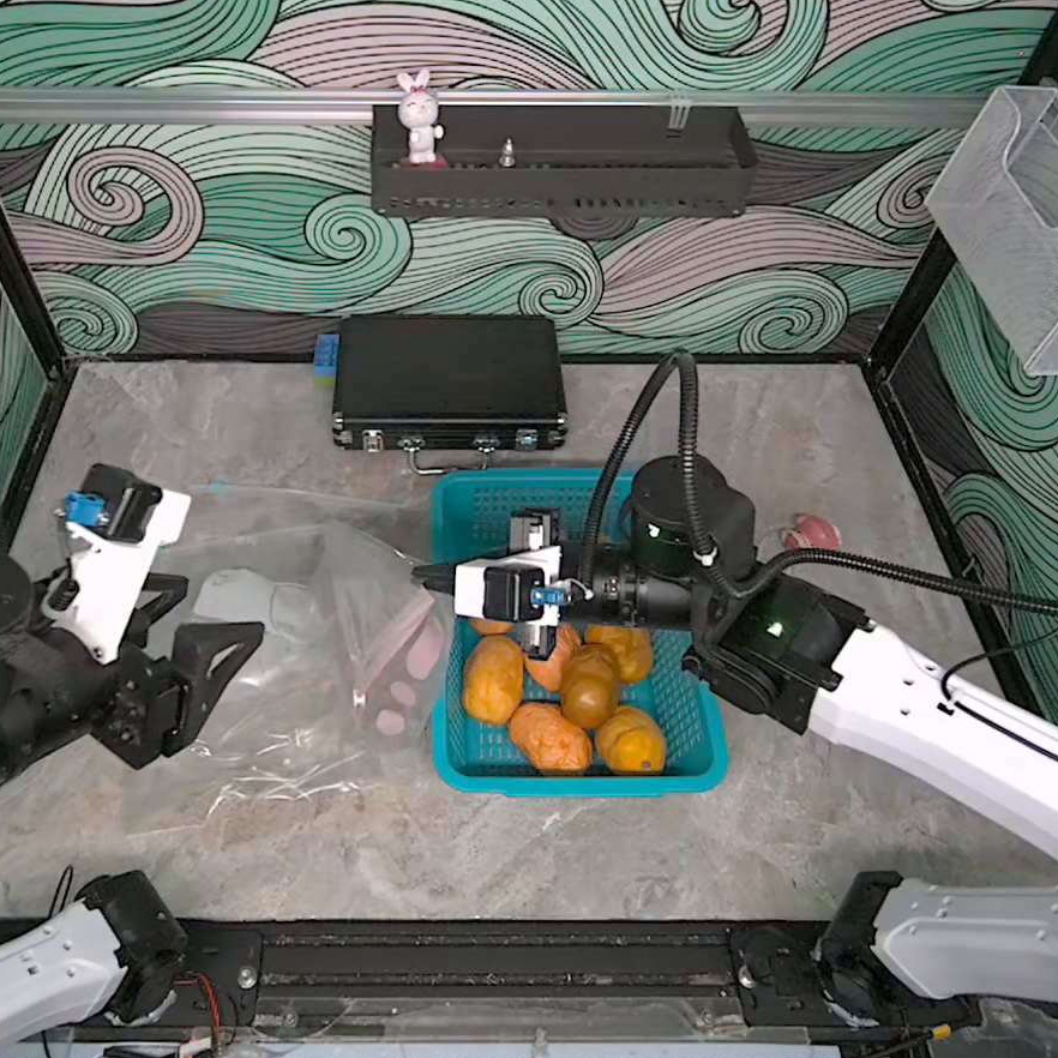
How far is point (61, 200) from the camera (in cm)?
108.2
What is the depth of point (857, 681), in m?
0.491
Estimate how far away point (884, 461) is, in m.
1.129
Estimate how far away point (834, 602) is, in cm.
53.3
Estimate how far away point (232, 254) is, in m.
1.157
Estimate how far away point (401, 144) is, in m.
0.934
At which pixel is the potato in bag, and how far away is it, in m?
(589, 687), 0.836 m
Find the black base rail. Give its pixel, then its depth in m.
(313, 973), 0.760 m
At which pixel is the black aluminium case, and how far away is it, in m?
(386, 366), 1.166 m
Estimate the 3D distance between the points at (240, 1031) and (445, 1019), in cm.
17.1
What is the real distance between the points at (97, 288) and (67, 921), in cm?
81.2
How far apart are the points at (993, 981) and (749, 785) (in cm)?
30.6
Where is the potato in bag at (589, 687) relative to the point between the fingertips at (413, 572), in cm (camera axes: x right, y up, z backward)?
16.5, -14.4, -20.6
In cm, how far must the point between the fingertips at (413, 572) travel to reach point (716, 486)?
22.4
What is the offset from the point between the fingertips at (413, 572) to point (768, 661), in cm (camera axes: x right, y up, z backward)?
20.9, -3.2, 12.1
